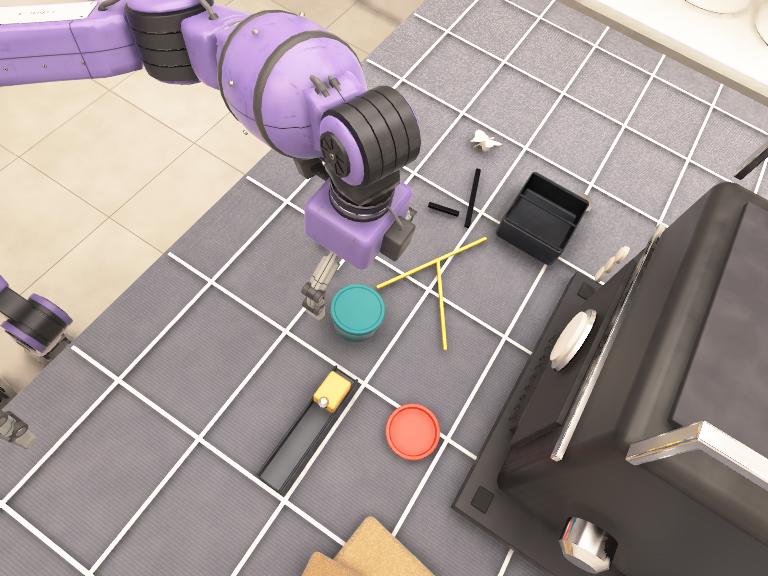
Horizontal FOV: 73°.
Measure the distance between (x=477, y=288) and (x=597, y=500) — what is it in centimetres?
42.9

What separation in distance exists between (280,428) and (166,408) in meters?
0.167

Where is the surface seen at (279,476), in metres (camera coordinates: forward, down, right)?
(0.727, 0.263, -0.146)

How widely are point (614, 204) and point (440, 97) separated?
42.0 centimetres

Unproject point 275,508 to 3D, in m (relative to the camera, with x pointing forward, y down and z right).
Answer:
(0.716, 0.303, -0.149)

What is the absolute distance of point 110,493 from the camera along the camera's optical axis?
27.54 inches

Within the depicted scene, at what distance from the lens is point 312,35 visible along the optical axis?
0.455 m

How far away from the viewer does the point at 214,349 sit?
0.805 meters

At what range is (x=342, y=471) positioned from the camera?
2.455ft

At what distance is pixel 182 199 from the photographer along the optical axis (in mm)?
1754

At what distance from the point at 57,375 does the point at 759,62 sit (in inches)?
63.43

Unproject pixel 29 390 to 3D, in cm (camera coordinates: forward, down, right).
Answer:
(74.5, 14.7, -50.7)

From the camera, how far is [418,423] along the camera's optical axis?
0.784 m

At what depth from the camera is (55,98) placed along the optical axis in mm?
1876

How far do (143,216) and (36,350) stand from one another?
742 millimetres

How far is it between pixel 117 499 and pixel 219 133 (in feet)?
4.883

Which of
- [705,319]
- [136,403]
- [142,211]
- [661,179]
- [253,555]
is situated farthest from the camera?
[142,211]

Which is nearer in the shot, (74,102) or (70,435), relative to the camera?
(70,435)

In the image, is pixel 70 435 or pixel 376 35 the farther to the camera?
pixel 376 35

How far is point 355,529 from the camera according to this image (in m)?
0.717

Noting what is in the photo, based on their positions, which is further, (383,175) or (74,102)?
(74,102)

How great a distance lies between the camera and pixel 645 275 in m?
0.632

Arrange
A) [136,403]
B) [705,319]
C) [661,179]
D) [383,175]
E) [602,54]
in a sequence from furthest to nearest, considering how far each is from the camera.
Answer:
[602,54], [661,179], [136,403], [705,319], [383,175]
